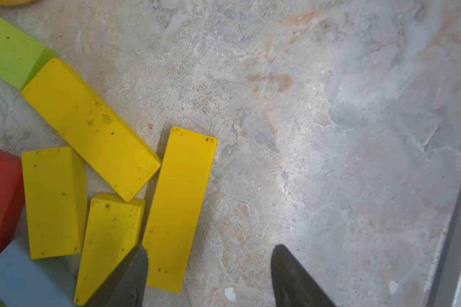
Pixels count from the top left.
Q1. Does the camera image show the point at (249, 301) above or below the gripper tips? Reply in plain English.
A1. The point at (249, 301) appears below the gripper tips in the camera image.

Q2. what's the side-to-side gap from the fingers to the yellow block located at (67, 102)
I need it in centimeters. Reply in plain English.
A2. From here, 8.1 cm left.

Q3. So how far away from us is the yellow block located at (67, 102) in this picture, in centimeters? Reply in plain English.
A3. It's 12.7 cm away.

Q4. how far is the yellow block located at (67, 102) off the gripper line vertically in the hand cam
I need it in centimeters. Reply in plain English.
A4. You need 4.1 cm up.

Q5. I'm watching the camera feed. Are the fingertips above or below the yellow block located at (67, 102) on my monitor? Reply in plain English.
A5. In the image, the fingertips are below the yellow block located at (67, 102).

